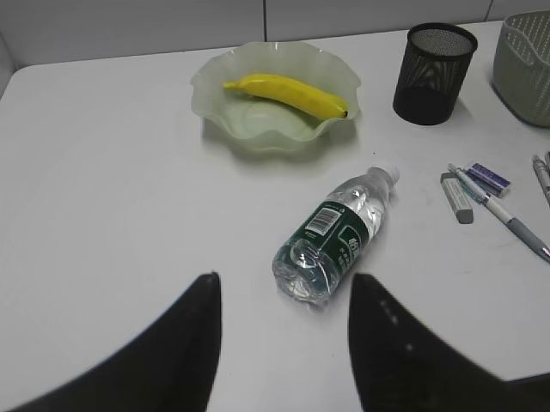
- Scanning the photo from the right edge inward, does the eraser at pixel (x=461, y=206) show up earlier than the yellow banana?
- yes
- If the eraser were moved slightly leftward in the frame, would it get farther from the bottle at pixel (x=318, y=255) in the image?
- no
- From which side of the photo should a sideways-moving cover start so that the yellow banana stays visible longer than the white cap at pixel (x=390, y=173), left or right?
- right
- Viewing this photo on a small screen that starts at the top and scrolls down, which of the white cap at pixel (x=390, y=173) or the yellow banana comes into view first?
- the yellow banana
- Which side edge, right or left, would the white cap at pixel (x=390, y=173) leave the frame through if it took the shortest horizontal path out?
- right
